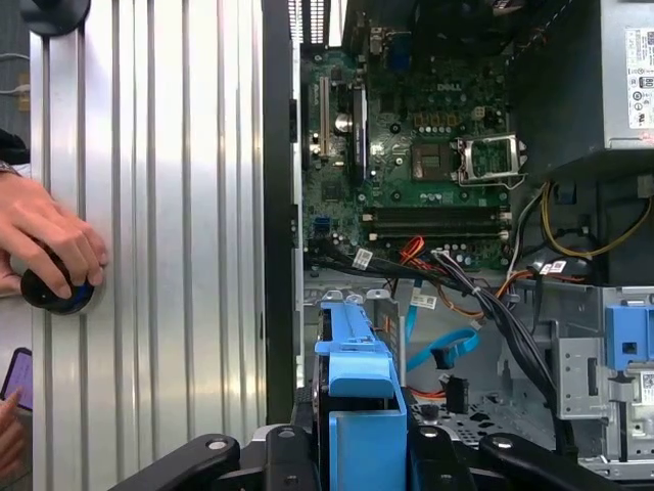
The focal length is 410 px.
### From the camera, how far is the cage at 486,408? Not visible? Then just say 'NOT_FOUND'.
16.9 in

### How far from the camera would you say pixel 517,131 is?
17.2 in

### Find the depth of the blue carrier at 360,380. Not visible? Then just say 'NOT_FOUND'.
4.5 in

